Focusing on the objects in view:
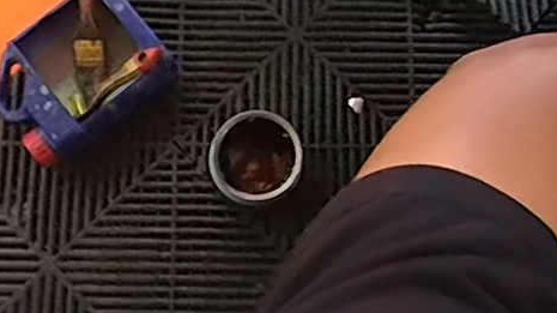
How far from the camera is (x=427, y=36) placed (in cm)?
85.6

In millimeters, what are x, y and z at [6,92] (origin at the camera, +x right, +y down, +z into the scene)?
(-320, -75, 787)

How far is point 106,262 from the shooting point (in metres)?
0.789

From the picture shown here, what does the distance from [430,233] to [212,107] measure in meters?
0.634

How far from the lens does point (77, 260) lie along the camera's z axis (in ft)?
2.575

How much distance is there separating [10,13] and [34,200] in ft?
0.765

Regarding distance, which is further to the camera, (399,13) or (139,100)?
(399,13)

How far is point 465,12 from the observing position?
2.831 ft

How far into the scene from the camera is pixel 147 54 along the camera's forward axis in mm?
750

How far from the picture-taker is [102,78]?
79.7 cm

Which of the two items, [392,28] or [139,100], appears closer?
[139,100]

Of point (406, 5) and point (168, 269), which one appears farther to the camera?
point (406, 5)

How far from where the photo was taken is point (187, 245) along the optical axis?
79.7cm

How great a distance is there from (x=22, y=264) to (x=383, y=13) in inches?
21.18

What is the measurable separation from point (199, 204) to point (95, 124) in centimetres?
15.4

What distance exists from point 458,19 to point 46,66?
509 millimetres

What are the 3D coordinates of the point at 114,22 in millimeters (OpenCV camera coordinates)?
(-191, -156, 780)

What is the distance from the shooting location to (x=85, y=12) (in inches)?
30.51

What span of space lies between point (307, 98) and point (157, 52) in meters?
0.194

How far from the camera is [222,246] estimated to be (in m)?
0.800

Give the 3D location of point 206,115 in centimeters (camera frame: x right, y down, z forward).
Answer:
(-8.8, -5.0, 82.5)
